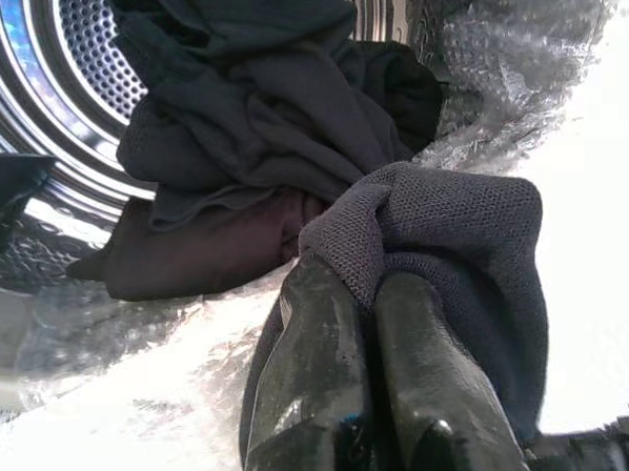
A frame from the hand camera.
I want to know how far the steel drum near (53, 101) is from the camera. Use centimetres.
Depth: 55.2 centimetres.
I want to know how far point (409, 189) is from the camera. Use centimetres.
Roughly 9.2 centimetres.
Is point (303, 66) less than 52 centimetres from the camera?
yes
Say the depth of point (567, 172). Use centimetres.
Estimated at 19.7 centimetres.
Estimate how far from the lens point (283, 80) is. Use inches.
9.0 inches from the camera.
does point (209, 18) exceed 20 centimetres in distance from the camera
yes
